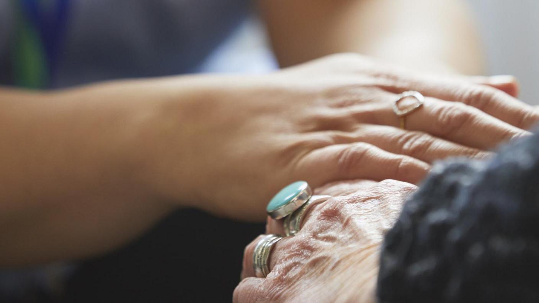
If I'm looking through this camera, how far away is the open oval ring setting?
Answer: 14.2 in
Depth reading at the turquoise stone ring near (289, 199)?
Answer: 12.4 in
